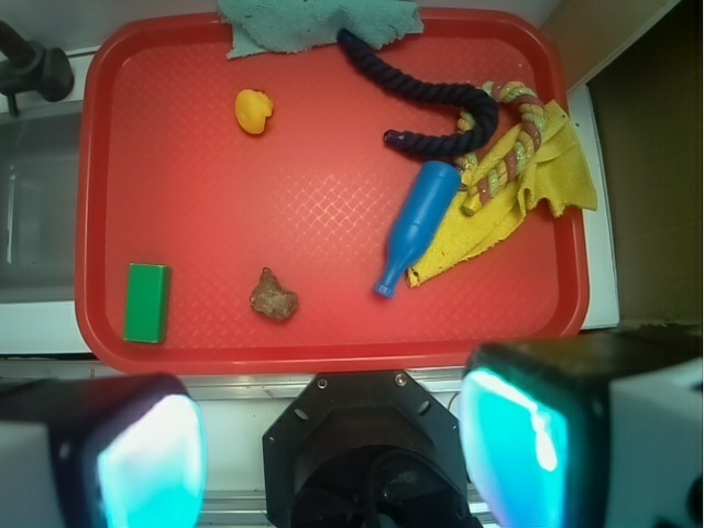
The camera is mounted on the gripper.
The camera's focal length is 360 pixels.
As the crow flies, the yellow cloth at <517, 197> to the red tray at <197, 197> is 263 millimeters.
The camera depth at the yellow duck is 281 millimeters.
The actual length of the green block is close to 61 millimeters.
A gripper closing on the green block needs an opening of about 31 millimeters.
